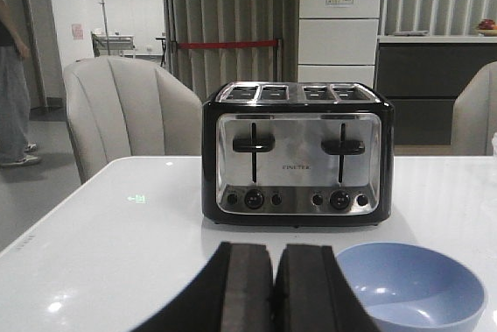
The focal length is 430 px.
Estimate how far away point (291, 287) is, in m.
0.09
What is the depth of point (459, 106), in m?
1.62
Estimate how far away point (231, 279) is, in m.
0.10
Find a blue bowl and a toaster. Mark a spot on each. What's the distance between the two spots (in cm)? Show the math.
Blue bowl: at (410, 296), depth ≈ 43.0 cm
Toaster: at (297, 153), depth ≈ 56.3 cm
Gap in the image plane ≈ 18.4 cm
Depth gap = 56.3 − 43.0 = 13.3 cm
Total distance = √(gap in the image plane² + depth gap²) = √(18.4² + 13.3²) = 22.7 cm
